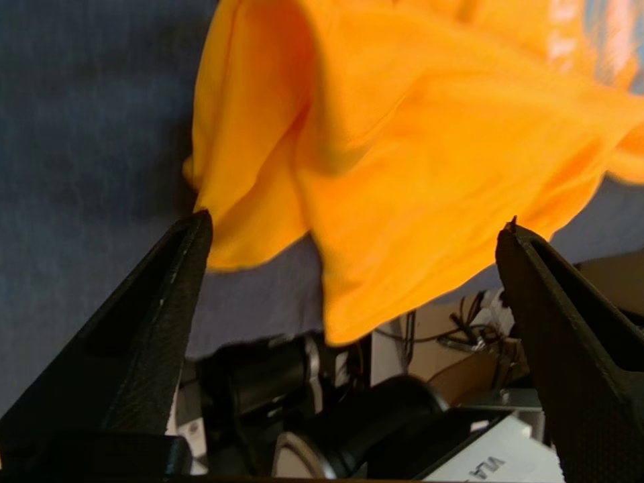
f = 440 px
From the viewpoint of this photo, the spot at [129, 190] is 0.12 metres away.
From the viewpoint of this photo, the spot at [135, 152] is 0.12 metres away.
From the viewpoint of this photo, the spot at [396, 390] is 0.49 metres away.
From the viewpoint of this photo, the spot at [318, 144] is 0.13 metres away.
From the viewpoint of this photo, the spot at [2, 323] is 0.12 metres away.
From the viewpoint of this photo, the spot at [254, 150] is 0.13 metres away.
